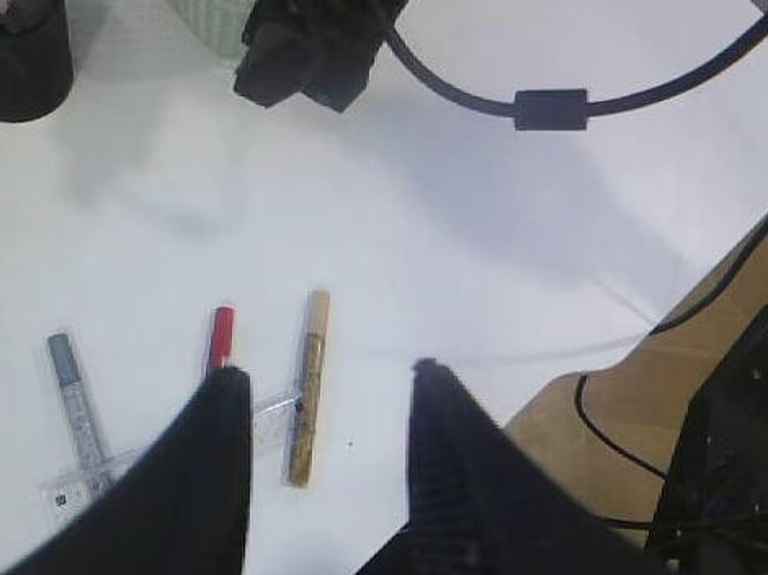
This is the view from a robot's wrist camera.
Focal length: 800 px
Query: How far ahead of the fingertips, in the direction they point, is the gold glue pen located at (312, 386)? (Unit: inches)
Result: 13.8 in
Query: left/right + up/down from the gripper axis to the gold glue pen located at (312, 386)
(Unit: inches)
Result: 0.3 in left / 8.8 in down
